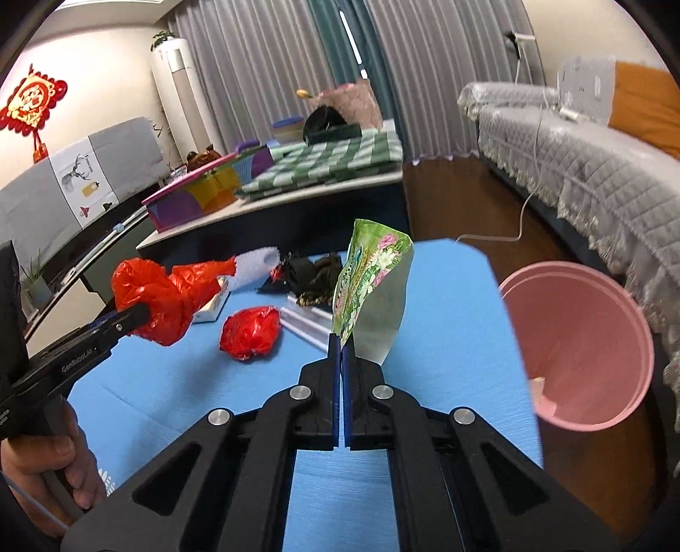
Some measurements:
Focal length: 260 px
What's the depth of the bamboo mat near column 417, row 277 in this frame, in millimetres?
No bamboo mat in view
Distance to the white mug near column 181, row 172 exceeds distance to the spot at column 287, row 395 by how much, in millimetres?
No white mug visible
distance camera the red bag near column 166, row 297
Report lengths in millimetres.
192
